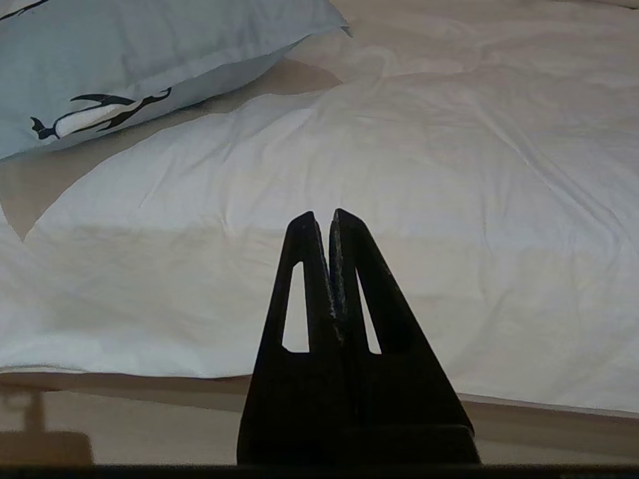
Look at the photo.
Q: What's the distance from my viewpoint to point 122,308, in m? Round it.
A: Estimated at 0.46 m.
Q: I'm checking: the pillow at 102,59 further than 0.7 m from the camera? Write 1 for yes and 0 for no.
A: 0
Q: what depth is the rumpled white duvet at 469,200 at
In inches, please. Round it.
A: The rumpled white duvet at 469,200 sits about 16 in away.
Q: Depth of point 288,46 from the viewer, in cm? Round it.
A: Roughly 42 cm.
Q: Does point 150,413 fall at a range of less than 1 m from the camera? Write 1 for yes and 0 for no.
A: 1
